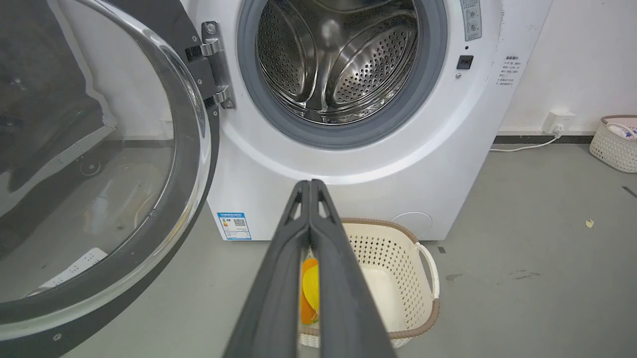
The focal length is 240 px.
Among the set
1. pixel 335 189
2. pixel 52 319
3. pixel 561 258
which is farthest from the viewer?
pixel 561 258

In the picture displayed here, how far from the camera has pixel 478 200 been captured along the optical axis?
81.0cm

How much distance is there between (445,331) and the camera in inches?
19.88

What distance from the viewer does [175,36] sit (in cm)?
30.6

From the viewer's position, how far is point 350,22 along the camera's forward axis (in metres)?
0.665

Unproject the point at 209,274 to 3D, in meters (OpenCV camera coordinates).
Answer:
(-0.274, 0.265, 0.626)

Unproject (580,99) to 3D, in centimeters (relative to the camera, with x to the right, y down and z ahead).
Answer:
(108.6, -30.3, 92.3)

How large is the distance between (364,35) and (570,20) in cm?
75.4

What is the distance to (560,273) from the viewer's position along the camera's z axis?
0.588 m

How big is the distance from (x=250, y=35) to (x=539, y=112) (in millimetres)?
1197

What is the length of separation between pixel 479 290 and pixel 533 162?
0.708 m

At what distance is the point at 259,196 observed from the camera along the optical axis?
22.14 inches

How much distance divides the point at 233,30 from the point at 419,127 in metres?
0.368

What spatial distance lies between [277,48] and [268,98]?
0.377 meters

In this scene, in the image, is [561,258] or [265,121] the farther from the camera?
[561,258]

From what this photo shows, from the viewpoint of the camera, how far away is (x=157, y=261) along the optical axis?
0.879 feet

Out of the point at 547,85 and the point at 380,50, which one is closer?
the point at 380,50

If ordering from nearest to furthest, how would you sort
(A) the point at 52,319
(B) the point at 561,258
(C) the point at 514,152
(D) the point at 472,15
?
(A) the point at 52,319 < (D) the point at 472,15 < (B) the point at 561,258 < (C) the point at 514,152

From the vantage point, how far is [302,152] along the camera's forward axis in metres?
0.509

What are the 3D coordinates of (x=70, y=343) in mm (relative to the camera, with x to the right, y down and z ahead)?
(-288, 202, 265)

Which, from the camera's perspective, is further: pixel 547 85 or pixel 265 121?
pixel 547 85

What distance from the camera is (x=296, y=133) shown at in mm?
484

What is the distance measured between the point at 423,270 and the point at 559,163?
95.1 centimetres
